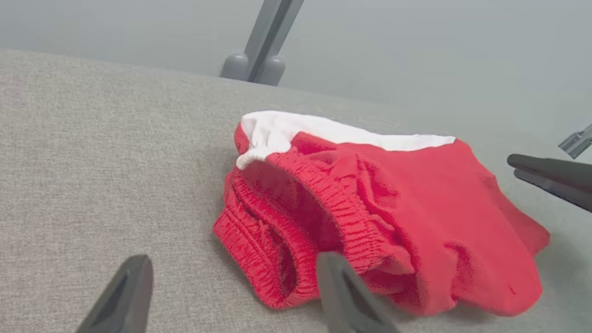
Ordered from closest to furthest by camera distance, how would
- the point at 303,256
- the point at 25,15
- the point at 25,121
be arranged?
the point at 303,256 < the point at 25,121 < the point at 25,15

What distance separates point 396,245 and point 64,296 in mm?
171

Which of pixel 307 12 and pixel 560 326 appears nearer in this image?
pixel 560 326

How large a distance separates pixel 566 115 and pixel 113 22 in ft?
3.794

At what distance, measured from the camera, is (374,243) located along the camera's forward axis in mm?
209

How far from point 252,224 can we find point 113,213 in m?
0.082

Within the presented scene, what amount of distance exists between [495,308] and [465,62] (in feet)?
2.492

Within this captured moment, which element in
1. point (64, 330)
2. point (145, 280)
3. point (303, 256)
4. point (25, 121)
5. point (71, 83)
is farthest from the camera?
point (71, 83)

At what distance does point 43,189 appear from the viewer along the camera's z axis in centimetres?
22.3

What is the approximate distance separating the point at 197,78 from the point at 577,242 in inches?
16.86

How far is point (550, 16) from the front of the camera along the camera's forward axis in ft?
3.005

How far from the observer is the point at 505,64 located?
0.980 metres

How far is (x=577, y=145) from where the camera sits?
1362mm

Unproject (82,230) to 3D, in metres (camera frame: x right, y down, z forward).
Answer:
(-0.116, 0.034, 0.214)

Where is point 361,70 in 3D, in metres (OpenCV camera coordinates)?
(0.122, -0.179, 0.857)

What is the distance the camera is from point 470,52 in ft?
3.005

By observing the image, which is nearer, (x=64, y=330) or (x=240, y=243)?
(x=64, y=330)

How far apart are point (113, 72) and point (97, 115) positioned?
0.218 feet

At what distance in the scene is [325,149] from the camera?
26.6 cm

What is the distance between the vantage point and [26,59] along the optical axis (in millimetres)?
310

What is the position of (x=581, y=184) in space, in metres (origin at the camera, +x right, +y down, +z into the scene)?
(0.225, 0.016, 0.354)

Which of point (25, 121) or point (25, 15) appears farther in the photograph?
point (25, 15)

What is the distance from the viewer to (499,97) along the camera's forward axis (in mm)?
1061
